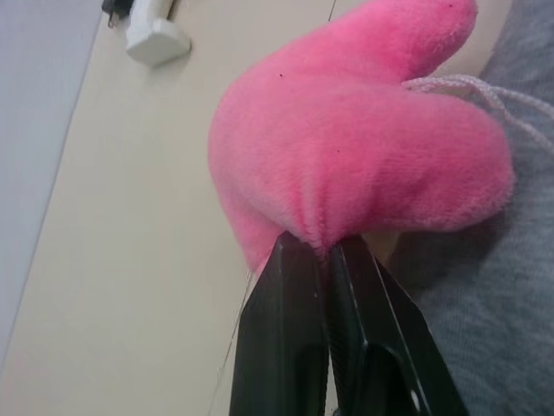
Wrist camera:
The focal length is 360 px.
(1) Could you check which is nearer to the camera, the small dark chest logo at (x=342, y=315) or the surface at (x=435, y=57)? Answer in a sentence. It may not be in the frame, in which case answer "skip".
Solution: skip
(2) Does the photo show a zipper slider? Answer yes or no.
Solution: no
